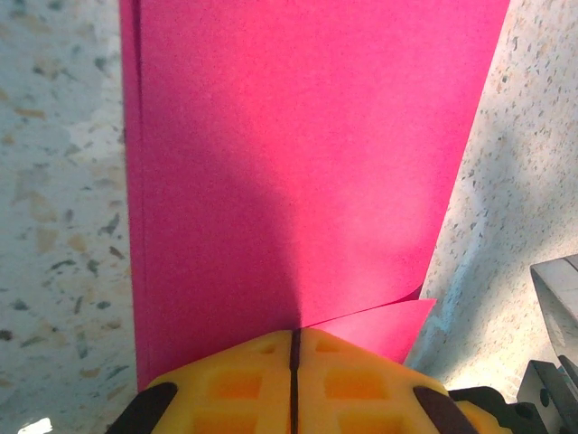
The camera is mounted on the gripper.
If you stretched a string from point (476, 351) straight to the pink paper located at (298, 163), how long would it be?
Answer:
Roughly 19.3cm.
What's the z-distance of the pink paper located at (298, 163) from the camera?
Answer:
That's 7.2cm.
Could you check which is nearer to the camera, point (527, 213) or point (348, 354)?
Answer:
That would be point (348, 354).
